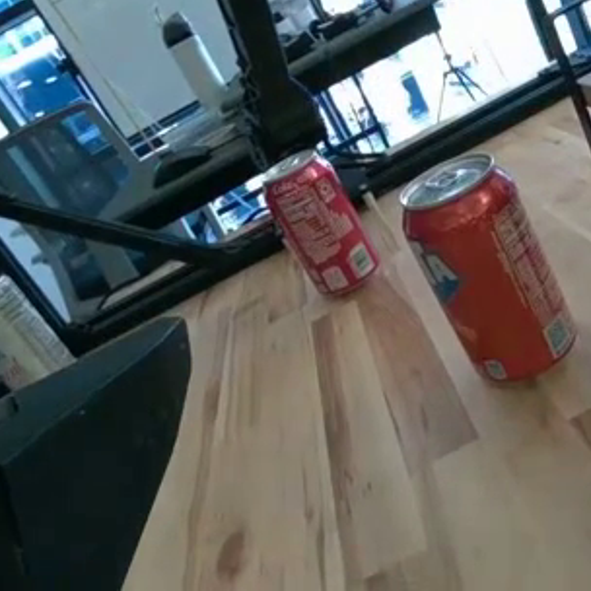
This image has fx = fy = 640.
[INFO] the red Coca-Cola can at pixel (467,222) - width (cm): 6
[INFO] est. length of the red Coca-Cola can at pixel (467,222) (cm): 13
